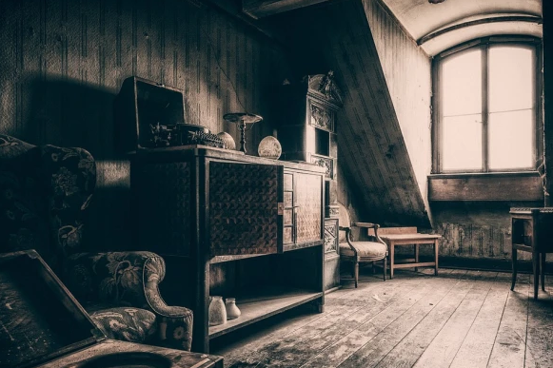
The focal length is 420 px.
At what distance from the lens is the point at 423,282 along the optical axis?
4751 millimetres

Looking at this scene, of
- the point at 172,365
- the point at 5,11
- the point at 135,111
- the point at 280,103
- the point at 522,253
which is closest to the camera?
the point at 172,365

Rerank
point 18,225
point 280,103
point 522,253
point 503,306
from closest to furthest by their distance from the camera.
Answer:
point 18,225
point 503,306
point 280,103
point 522,253

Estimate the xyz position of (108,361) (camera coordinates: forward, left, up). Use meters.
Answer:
(1.20, 0.47, -0.50)

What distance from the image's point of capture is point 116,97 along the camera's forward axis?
9.03 ft

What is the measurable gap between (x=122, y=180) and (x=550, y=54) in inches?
151

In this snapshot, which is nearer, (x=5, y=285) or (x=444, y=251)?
(x=5, y=285)

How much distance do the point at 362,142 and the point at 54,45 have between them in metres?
3.69

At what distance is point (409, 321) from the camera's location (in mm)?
3148

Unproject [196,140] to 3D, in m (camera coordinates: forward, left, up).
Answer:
(2.53, 0.46, 0.25)

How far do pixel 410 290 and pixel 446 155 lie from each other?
8.78 feet

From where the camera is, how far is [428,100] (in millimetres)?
6161

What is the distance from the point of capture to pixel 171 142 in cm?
259

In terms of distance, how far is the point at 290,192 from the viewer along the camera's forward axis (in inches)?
120

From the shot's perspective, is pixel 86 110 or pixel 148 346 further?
pixel 86 110

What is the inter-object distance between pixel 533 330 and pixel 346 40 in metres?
3.14

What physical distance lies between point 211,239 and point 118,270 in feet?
2.00

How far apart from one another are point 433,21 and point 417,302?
3520 millimetres

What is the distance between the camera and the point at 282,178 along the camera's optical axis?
2787 millimetres

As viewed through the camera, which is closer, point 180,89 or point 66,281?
point 66,281

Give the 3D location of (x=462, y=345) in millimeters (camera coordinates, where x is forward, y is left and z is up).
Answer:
(2583, -1180, -1027)

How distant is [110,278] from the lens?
191cm

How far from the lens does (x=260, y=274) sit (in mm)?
3953
